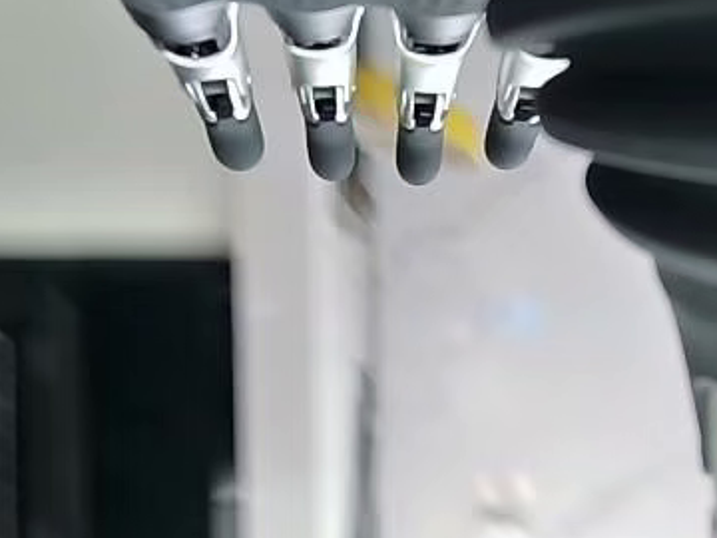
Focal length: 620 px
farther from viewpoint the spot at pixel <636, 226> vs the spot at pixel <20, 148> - The spot at pixel <20, 148>
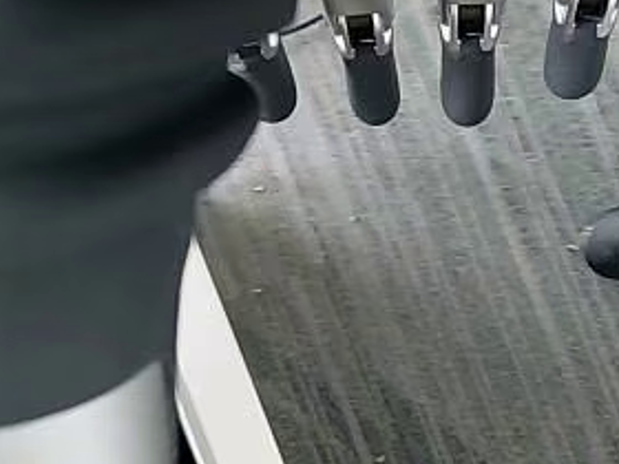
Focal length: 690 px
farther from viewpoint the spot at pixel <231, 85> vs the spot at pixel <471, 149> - The spot at pixel <471, 149>
